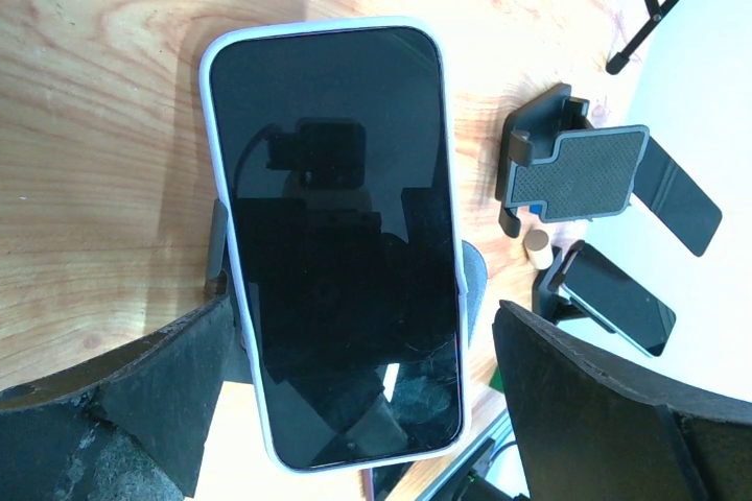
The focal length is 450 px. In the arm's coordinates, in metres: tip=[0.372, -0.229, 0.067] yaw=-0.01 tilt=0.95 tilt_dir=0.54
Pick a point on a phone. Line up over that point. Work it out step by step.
Phone: pixel (324, 89)
Spot straight below the gripper: (361, 306)
Offset right in the picture ≈ 0.004 m
Offset up in the picture ≈ 0.067 m
Picture right, in the arm's axes = (cos(yaw), sin(yaw)) = (cos(-0.01), sin(-0.01)) = (1.000, -0.010)
Picture up, in the arm's axes = (-sin(yaw), cos(yaw)) = (0.010, 1.000)
Move = offset right × picture right + offset up × picture up = 0.004 × (1.000, -0.010) + 0.067 × (0.010, 1.000) = (0.005, 0.067) m
Goal = tip + move = (0.372, -0.229) + (0.005, 0.067) = (0.377, -0.162) m
Distance to move = √(0.005² + 0.067²) = 0.067 m
Lined up already (within 0.02 m)? 0.067 ≥ 0.02, so no
